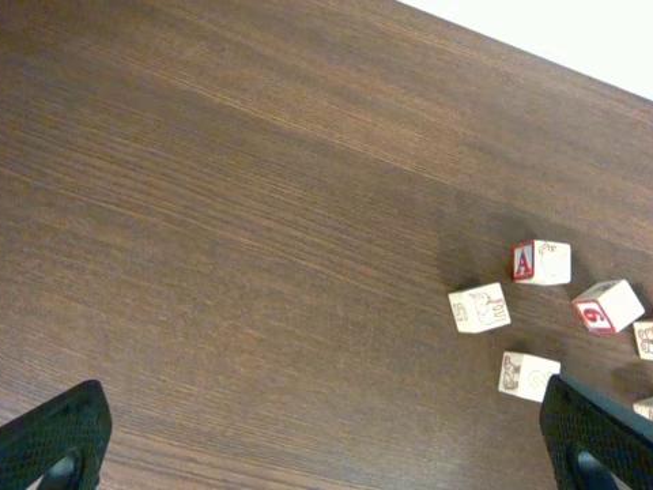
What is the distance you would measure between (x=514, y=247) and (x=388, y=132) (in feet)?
0.463

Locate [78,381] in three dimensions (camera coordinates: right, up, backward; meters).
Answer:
(-0.170, -0.093, -0.300)

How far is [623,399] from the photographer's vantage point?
13.98 inches

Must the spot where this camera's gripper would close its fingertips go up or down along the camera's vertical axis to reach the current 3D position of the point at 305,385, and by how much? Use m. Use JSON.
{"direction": "down", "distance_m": 0.069}

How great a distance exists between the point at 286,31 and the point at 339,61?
5.1 cm

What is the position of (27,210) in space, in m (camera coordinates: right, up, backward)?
(-0.214, 0.025, -0.315)

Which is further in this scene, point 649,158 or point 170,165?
point 649,158

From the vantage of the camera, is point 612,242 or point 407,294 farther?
point 612,242

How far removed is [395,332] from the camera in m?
0.338

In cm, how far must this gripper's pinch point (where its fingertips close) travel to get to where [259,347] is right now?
23.5

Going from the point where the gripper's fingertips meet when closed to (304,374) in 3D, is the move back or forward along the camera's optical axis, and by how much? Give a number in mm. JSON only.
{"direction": "forward", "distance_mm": 227}

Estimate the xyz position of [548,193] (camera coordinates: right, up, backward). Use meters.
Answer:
(0.192, 0.044, -0.379)

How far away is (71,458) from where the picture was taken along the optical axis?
0.270 ft

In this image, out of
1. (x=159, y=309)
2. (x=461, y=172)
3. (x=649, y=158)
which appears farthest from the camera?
(x=649, y=158)

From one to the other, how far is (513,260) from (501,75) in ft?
0.549

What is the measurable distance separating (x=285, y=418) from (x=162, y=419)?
0.084 metres

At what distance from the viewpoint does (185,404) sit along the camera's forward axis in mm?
307

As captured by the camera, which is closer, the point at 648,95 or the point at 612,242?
the point at 612,242

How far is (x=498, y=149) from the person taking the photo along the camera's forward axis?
379 millimetres

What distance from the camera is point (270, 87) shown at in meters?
0.359

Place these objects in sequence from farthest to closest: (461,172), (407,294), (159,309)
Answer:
1. (461,172)
2. (407,294)
3. (159,309)

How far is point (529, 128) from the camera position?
38.7 centimetres

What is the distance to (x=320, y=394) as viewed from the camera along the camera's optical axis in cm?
32.2

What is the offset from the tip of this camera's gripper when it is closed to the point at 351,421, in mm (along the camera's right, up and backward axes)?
(19, -95, -226)

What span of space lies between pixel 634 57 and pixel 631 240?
0.157 metres

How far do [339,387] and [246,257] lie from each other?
0.386ft

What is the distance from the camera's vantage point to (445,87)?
0.382m
